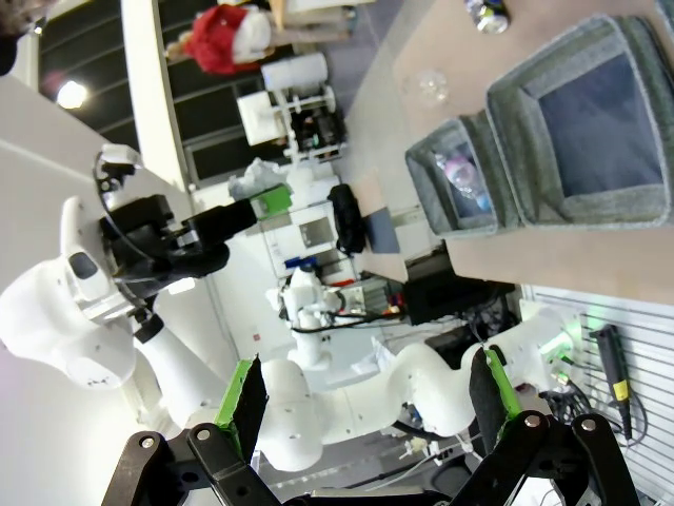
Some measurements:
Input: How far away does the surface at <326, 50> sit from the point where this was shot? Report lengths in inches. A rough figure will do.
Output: 183
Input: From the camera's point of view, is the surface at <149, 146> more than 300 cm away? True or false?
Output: True.
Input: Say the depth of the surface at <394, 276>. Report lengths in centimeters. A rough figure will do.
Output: 204
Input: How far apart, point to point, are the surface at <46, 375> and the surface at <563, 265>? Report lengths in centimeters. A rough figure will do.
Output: 205
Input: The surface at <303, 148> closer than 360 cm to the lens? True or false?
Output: False.
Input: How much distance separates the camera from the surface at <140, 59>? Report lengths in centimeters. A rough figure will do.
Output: 525
